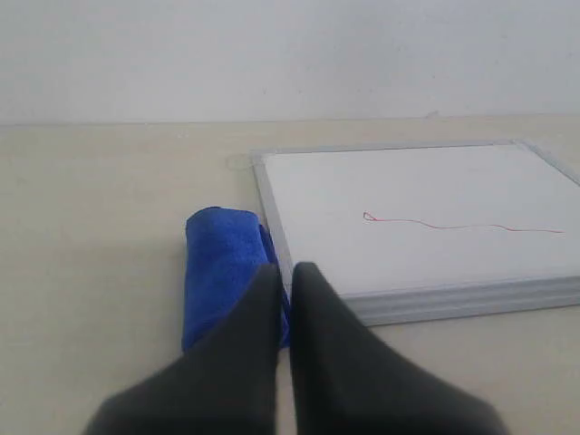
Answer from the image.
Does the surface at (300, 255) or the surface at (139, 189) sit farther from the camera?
surface at (139, 189)
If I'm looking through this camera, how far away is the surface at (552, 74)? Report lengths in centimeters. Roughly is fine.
72
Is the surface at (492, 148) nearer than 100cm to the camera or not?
Yes
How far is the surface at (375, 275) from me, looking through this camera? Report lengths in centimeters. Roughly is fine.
40
